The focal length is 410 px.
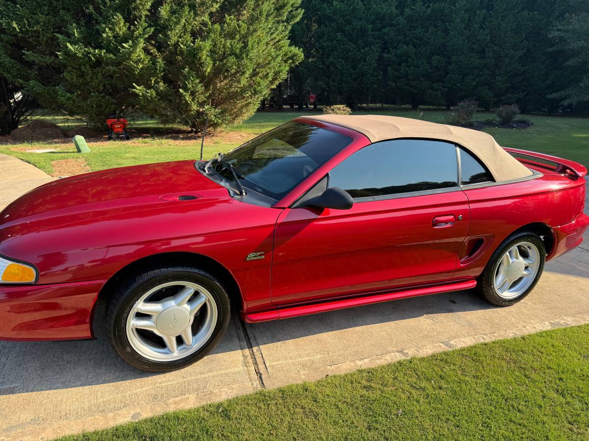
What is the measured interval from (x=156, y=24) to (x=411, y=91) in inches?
890

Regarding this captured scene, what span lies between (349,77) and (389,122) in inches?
1111

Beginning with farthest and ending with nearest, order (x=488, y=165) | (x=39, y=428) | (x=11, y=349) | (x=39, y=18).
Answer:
(x=39, y=18) → (x=488, y=165) → (x=11, y=349) → (x=39, y=428)

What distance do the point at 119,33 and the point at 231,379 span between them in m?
11.9

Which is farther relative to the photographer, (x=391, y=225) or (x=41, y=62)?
(x=41, y=62)

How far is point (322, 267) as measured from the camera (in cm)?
276

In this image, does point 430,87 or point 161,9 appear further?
point 430,87

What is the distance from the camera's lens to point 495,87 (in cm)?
2903

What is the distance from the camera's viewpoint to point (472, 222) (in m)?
3.08

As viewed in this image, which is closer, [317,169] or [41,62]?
[317,169]

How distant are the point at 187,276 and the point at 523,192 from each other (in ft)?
8.71

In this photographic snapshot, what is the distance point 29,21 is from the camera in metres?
11.3

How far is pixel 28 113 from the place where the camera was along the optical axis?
1402 centimetres

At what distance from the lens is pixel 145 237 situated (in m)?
2.33

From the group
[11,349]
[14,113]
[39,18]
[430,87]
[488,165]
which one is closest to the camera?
[11,349]

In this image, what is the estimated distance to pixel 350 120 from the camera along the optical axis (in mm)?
3469

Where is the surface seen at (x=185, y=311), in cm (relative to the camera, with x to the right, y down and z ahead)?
(-67, 56, 252)

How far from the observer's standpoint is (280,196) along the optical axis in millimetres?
2729

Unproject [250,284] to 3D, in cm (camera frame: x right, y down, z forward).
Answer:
(-28, 41, 262)

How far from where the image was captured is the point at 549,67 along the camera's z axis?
29.2 m

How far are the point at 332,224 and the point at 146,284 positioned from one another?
1.20m

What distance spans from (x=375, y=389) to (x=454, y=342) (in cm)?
85

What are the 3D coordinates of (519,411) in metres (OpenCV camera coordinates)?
(1.30, 1.11, 2.38)
